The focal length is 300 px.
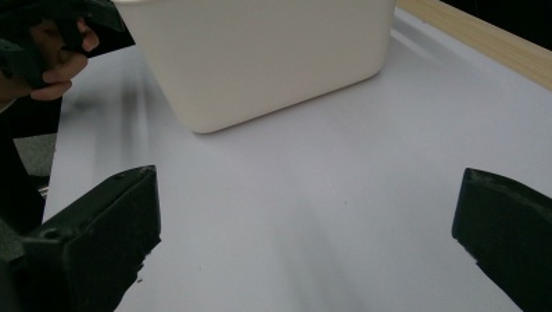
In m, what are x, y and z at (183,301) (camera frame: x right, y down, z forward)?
(-0.066, 0.104, 0.215)

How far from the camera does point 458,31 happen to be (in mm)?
385

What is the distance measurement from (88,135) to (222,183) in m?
0.199

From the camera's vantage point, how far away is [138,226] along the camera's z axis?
0.246ft

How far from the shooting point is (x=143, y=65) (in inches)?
17.53

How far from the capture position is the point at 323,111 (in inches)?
12.57

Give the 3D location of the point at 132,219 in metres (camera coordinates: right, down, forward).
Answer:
(-0.035, 0.015, 0.072)

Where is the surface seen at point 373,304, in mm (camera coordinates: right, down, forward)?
(63, 95, 194)

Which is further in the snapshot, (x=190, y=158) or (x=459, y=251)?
(x=190, y=158)

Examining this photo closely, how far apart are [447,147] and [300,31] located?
165mm

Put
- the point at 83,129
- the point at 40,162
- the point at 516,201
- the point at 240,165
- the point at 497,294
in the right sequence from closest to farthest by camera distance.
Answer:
the point at 516,201 → the point at 497,294 → the point at 240,165 → the point at 83,129 → the point at 40,162

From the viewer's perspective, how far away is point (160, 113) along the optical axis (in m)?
0.364

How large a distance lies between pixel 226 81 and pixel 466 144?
0.220 m

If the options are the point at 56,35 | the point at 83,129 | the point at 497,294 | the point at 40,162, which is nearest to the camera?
the point at 497,294

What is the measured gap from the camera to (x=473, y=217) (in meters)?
0.079

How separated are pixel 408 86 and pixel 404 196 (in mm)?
141

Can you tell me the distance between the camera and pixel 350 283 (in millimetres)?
205

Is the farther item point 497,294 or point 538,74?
point 538,74

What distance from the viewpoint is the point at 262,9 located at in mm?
238

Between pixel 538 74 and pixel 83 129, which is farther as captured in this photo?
pixel 83 129

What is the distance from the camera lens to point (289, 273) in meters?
0.215

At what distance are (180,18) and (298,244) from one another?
191 mm

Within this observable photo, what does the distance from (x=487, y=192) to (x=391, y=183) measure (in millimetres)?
181
